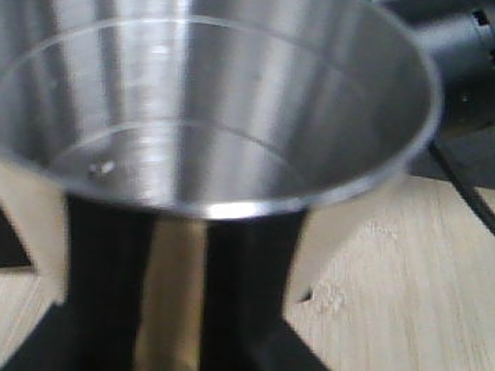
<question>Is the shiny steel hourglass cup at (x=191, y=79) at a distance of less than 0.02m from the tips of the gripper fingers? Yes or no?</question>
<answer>no</answer>
